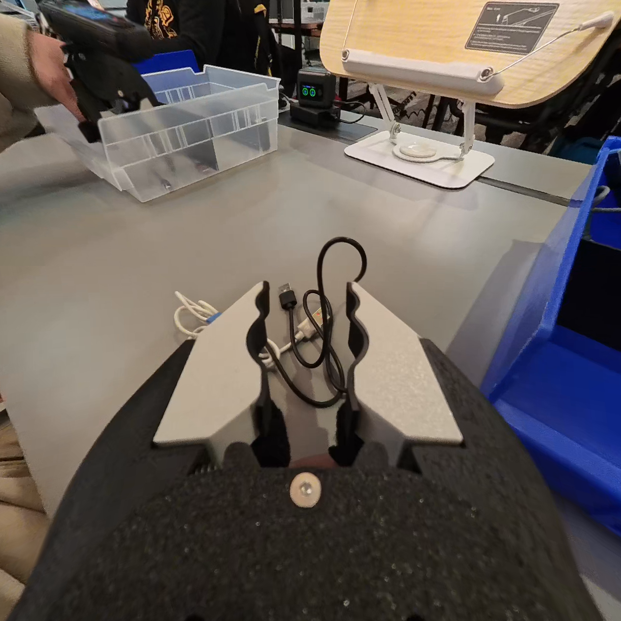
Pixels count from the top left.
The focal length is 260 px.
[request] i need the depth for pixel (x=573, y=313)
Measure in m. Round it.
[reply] 0.21 m
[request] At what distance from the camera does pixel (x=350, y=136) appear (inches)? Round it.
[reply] 21 in
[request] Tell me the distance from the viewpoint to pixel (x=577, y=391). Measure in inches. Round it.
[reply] 7 in
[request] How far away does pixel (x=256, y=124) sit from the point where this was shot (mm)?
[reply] 426 mm
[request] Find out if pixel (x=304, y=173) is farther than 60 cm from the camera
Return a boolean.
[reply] False
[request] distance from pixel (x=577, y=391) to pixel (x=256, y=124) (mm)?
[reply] 517 mm
